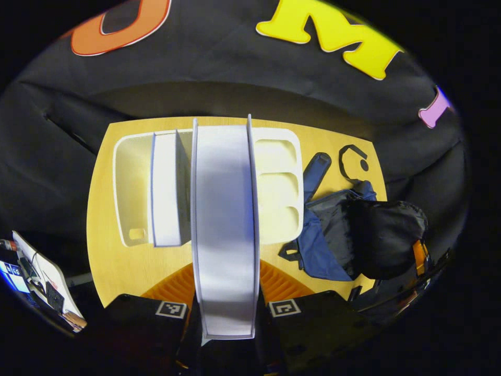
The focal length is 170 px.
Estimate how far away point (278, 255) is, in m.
0.353
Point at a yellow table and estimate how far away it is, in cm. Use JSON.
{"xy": [126, 266], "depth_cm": 31.7}
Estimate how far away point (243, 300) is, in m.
0.083
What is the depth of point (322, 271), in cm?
33.9
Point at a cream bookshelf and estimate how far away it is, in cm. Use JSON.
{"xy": [279, 183], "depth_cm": 25.4}
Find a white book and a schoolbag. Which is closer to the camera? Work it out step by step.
White book: pixel (225, 224), depth ≈ 9.4 cm
Schoolbag: pixel (355, 235), depth ≈ 34.4 cm
Compare the depths: 9.4 < 34.4
Answer: white book
